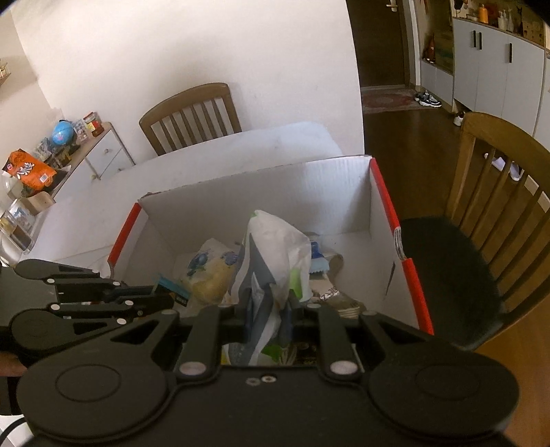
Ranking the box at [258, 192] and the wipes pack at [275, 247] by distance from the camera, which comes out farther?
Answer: the box
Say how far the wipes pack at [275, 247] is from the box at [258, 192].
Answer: 15.0 centimetres
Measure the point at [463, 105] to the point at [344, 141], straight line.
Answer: 147.1 centimetres
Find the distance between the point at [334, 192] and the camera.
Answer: 26.5 centimetres
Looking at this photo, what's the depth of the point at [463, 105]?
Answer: 153.7 centimetres
